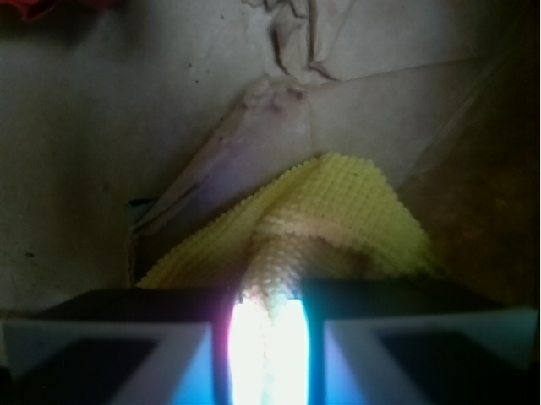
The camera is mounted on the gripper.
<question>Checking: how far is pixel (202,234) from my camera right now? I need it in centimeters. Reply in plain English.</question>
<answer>In camera coordinates, pixel (202,234) has a depth of 7.3 centimeters.</answer>
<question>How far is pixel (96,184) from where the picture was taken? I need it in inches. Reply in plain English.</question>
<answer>In camera coordinates, pixel (96,184) has a depth of 2.6 inches.</answer>
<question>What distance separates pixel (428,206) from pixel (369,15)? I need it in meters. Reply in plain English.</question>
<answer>In the real scene, pixel (428,206) and pixel (369,15) are separated by 0.057 meters, point to point.</answer>
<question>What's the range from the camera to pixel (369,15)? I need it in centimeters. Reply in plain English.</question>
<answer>Pixel (369,15) is at a depth of 6.3 centimeters.</answer>
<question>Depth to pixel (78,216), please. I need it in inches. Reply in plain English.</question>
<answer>The distance between the lens and pixel (78,216) is 2.7 inches.</answer>
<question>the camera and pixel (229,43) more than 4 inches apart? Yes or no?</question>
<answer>no</answer>
